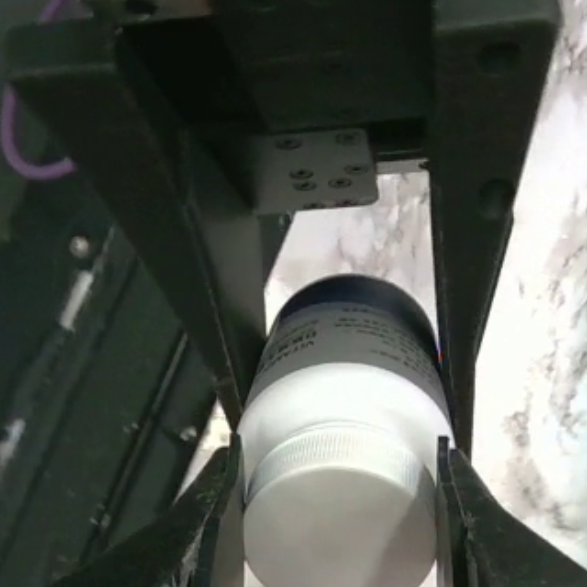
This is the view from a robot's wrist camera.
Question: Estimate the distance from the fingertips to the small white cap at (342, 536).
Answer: 0.016 meters

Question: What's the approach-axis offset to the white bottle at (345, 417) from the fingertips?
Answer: 0.006 meters

